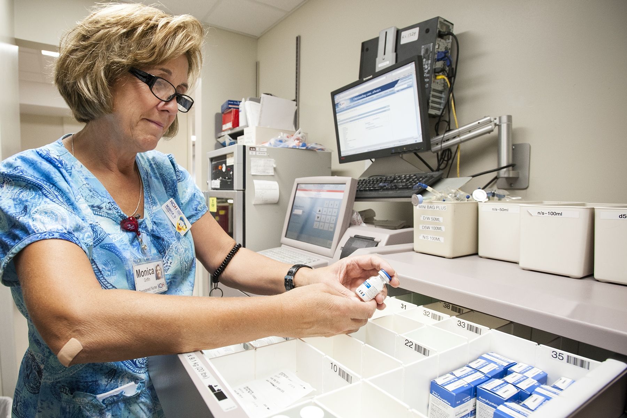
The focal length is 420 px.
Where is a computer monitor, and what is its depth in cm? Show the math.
Position in the image: (382, 113)
Endpoints: (337, 152), (424, 77)
Apparent size = √((424 − 337)² + (152 − 77)²) = 115 px
Real size ≈ 43.0 cm
Depth = focal length × real size / apparent size = 420 × 43.0 / 115 = 157.0 cm
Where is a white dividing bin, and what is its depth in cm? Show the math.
Position in the image: (558, 238)
Endpoints: (521, 239), (592, 237)
Apparent size = √((592 − 521)² + (239 − 237)²) = 71 px
Real size ≈ 15.7 cm
Depth = focal length × real size / apparent size = 420 × 15.7 / 71 = 92.9 cm
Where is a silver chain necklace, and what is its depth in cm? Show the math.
Position in the image: (140, 184)
Endpoints: (71, 136), (141, 200)
Apparent size = √((141 − 71)² + (200 − 136)²) = 95 px
Real size ≈ 21.1 cm
Depth = focal length × real size / apparent size = 420 × 21.1 / 95 = 93.3 cm
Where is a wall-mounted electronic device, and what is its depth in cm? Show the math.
Position in the image: (412, 47)
Endpoints: (362, 43), (456, 64)
Apparent size = √((456 − 362)² + (64 − 43)²) = 96 px
Real size ≈ 35.7 cm
Depth = focal length × real size / apparent size = 420 × 35.7 / 96 = 156.2 cm
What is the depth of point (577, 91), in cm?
127.5
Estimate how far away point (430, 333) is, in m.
0.874
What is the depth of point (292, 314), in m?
0.737
